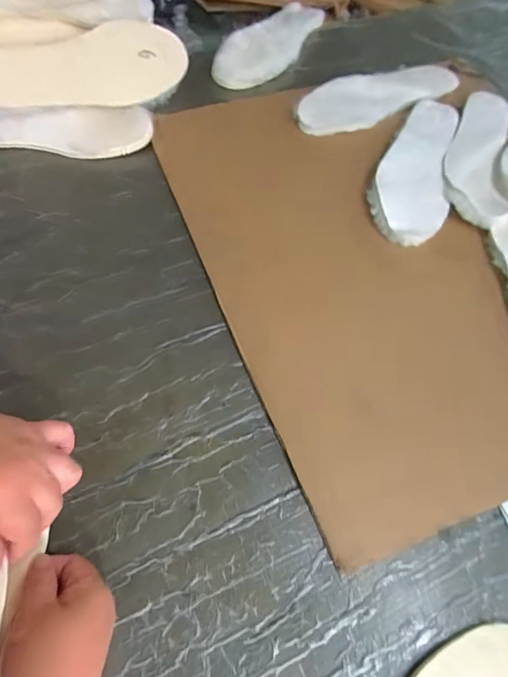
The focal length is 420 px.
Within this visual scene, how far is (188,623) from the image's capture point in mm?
335

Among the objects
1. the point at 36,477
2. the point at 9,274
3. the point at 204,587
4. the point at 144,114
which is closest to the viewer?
the point at 36,477

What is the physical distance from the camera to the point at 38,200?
50.7cm

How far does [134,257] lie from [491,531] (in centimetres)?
44.9

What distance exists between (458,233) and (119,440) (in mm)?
451

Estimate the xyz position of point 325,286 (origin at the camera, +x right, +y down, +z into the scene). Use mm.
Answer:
(87, -64, 520)

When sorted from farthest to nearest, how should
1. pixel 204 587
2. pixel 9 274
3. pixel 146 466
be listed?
pixel 9 274 > pixel 146 466 > pixel 204 587

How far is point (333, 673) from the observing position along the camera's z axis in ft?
1.084

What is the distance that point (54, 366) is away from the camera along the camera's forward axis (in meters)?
0.414

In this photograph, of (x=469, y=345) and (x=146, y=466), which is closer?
(x=146, y=466)

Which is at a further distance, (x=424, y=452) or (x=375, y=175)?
(x=375, y=175)

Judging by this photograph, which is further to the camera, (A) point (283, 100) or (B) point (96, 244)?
(A) point (283, 100)

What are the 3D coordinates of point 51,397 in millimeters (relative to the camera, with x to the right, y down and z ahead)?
(-192, 56, 398)

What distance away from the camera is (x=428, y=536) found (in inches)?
14.90

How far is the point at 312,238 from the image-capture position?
0.531 meters

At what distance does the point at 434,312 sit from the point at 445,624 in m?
0.304

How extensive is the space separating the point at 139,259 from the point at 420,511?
38.4 centimetres

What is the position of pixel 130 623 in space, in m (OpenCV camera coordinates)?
(-0.095, 0.220, 0.329)

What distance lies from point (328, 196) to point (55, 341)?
1.197ft

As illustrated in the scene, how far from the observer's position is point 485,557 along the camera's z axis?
1.243ft

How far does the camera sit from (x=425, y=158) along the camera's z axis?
0.560 m

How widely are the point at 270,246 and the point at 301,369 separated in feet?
0.515

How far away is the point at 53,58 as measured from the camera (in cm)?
51.4
